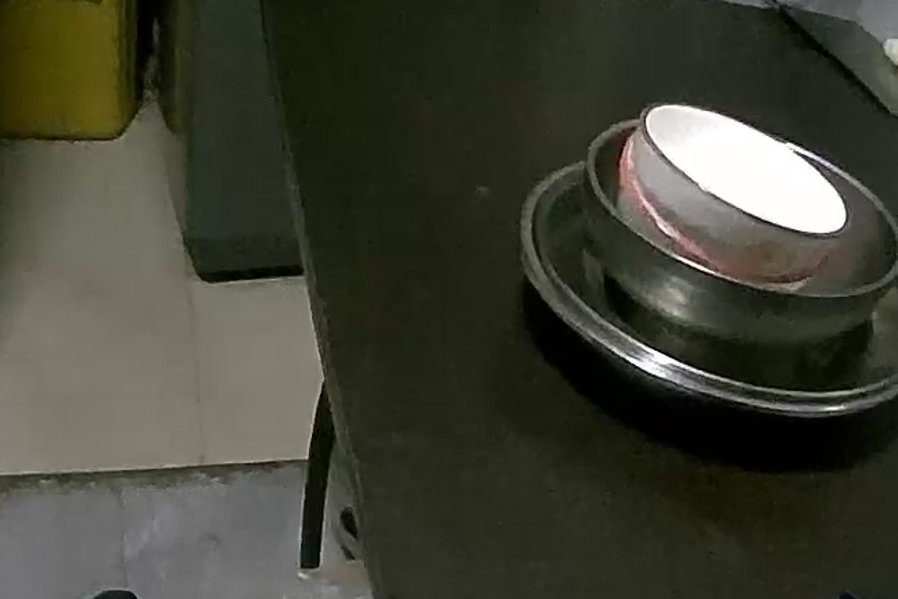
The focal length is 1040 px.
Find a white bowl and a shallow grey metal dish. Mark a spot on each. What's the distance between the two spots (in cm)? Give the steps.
White bowl: pixel (726, 193), depth ≈ 35.3 cm
Shallow grey metal dish: pixel (865, 368), depth ≈ 37.8 cm
Gap across the image ≈ 8.6 cm
Depth gap = 37.8 - 35.3 = 2.5 cm
Straight-line distance = √(gap across the image² + depth gap²) = √(8.6² + 2.5²) = 9.0 cm
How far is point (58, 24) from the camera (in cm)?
166.6
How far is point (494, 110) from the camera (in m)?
0.544
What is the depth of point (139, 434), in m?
1.319
